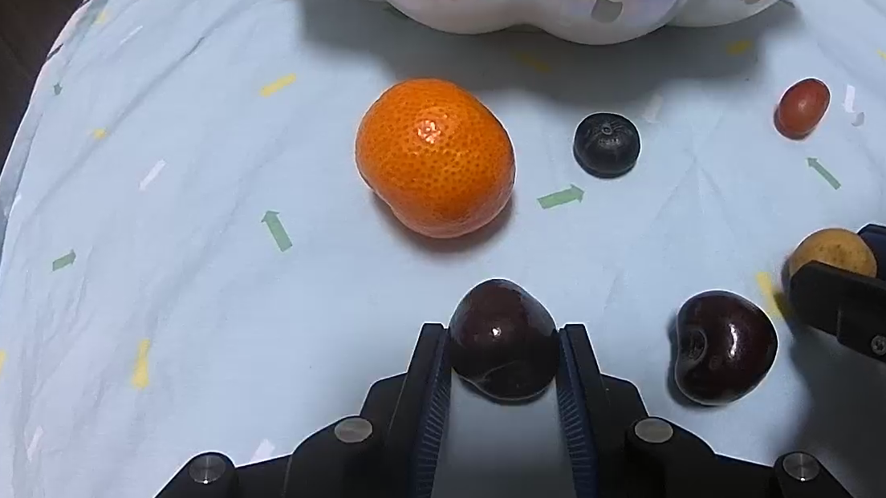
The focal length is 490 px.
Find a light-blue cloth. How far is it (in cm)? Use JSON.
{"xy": [144, 325], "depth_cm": 12.6}
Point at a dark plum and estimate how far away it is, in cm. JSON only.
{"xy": [724, 350], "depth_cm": 10.7}
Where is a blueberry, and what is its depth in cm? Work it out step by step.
Location: (608, 144)
Edges: (574, 145), (640, 145)
Size in pixels = 640 - 574 = 66 px
Physical size: about 2.1 cm
Depth = focal length * physical size / size in pixels = 490 * 2.1 / 66 = 15.6 cm
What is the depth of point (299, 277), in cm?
13.7
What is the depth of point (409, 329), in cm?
13.0
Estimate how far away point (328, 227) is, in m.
0.145
